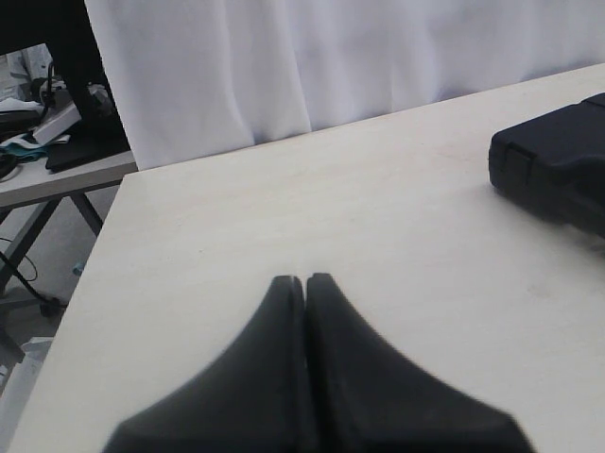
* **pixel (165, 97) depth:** 63 cm
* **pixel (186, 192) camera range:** 60 cm
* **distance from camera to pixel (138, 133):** 65 cm
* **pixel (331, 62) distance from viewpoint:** 64 cm
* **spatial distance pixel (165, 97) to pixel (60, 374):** 38 cm
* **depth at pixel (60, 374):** 38 cm
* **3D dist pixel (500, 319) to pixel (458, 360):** 5 cm
